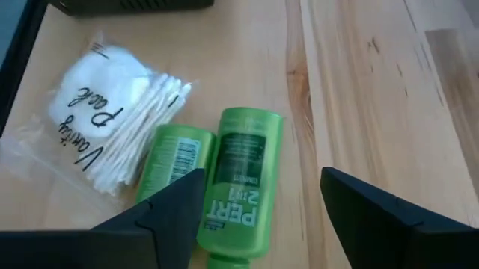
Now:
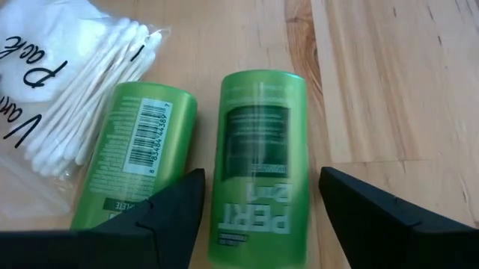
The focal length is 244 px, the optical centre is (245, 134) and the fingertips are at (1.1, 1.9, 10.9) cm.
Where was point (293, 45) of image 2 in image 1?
[291, 92]
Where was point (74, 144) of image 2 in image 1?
[125, 169]
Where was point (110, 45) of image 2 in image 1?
[153, 95]
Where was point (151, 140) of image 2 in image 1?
[185, 169]
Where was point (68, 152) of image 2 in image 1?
[120, 175]
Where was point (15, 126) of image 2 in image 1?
[83, 155]
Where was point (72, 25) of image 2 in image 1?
[126, 80]
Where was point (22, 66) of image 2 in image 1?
[90, 111]
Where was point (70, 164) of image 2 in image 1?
[121, 184]
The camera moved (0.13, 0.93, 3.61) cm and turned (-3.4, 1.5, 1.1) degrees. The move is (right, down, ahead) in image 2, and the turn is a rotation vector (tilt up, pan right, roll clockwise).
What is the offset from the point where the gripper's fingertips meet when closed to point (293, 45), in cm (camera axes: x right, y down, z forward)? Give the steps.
Match in image 1: (291, 92)
Lens distortion: small
Without the rotation = (291, 92) rotated by (3.4, -1.5, -1.1) degrees = (284, 76)
Disparity in y = 76 - 45 = 31 px
Pixels from centre = 76 - 134 = -58 px
Depth = (focal length * move down - pixels from centre * move ahead) / disparity = (244 * 0.93 - (-58) * 3.61) / 31 = (226.92 - (-209.38)) / 31 = 436.3 / 31 = 14.1 cm
Right of the camera = (x - centre x) * depth / focal length = (293 - 245) * 14.1 / 244 = 2.8 cm
Down from the camera = (y - centre y) * depth / focal length = (45 - 134) * 14.1 / 244 = -5.1 cm
From the fingertips = (right, down, depth) - fingertips = (2.8, -5.1, 14.1) - (1.1, 1.9, 10.9) = (1.7, -7.0, 3.2) cm
Between the fingers? no
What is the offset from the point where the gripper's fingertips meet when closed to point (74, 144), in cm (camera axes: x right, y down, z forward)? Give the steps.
Match in image 1: (125, 169)
Lens distortion: small
Without the rotation = (125, 169) rotated by (3.4, -1.5, -1.1) degrees = (118, 157)
Disparity in x = 118 - 74 = 44 px
Pixels from centre = 118 - 245 = -127 px
Depth = (focal length * move right - pixels from centre * move ahead) / disparity = (244 * 0.13 - (-127) * 3.61) / 44 = (31.72 - (-458.47)) / 44 = 490.19 / 44 = 11.1 cm
Right of the camera = (x - centre x) * depth / focal length = (74 - 245) * 11.1 / 244 = -7.8 cm
Down from the camera = (y - centre y) * depth / focal length = (144 - 134) * 11.1 / 244 = 0.5 cm
From the fingertips = (right, down, depth) - fingertips = (-7.8, 0.5, 11.1) - (1.1, 1.9, 10.9) = (-8.9, -1.4, 0.2) cm
Between the fingers? no
